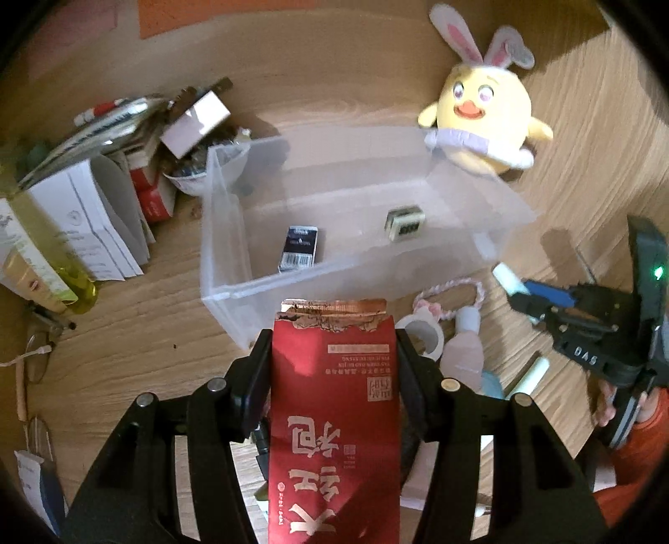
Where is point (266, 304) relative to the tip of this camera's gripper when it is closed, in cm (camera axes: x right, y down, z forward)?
(-3.7, -1.6, 0.5)

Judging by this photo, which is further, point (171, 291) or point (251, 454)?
point (171, 291)

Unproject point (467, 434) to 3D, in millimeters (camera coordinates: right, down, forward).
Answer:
(36, 44, 53)

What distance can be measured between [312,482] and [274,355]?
0.186 ft

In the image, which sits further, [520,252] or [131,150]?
[520,252]

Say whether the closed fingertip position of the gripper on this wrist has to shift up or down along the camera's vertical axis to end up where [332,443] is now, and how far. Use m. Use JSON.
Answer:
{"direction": "down", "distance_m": 0.032}

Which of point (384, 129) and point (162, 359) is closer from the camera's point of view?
point (162, 359)

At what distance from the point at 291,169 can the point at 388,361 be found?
0.210m

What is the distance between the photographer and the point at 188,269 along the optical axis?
8.39 inches

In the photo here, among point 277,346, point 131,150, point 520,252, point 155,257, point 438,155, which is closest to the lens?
point 277,346

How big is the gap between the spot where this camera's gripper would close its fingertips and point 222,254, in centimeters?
8.4

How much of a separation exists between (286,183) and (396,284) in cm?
15.8

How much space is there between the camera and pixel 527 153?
25.5 centimetres

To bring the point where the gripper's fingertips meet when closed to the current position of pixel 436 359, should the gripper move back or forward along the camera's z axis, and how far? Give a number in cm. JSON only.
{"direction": "forward", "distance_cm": 2.3}

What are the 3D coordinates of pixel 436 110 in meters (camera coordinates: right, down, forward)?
(0.166, -0.260, 0.335)

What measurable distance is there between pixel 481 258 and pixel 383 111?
279mm

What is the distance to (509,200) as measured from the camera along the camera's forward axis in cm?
19.5

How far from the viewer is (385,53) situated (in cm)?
25.9

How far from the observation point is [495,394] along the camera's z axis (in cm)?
14.2

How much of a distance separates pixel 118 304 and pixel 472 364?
310 millimetres

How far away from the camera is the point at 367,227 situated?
253 mm

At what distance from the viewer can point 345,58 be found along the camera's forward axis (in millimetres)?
255

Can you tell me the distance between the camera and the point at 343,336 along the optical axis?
4.28 inches

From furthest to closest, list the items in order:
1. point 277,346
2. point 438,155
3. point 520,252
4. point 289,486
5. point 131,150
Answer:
point 438,155
point 520,252
point 131,150
point 277,346
point 289,486

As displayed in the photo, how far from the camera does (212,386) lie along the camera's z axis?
2.92 inches

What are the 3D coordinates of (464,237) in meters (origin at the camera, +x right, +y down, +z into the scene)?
(0.085, -0.022, 0.153)

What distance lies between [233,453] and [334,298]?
0.127m
